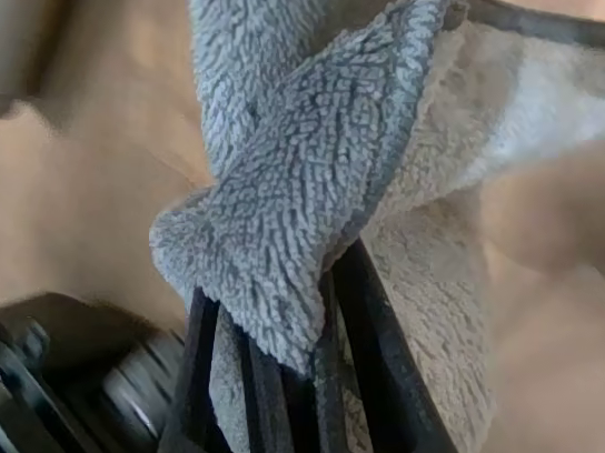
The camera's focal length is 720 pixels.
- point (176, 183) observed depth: 549 millimeters
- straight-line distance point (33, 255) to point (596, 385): 592 millimeters
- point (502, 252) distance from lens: 410 millimeters
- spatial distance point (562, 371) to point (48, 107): 491 millimeters
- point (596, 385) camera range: 394 millimeters
